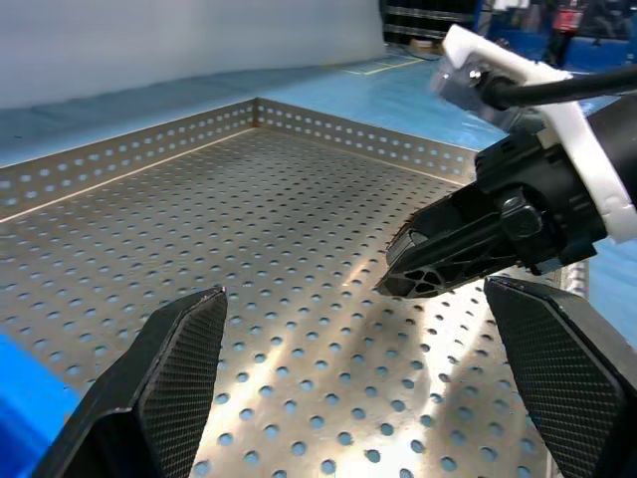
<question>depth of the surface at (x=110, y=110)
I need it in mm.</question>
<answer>Estimated at 517 mm.</answer>
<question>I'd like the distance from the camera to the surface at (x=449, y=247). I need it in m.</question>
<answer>It's 0.174 m away.</answer>
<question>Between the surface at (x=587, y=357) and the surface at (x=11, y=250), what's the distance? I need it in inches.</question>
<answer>roughly 12.9 in</answer>
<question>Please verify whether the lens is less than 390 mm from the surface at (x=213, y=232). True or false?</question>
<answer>True.</answer>
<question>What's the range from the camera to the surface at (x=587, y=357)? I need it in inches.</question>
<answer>Somewhere near 2.6 in.</answer>
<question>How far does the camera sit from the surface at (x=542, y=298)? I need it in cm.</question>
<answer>It's 8.1 cm away.</answer>
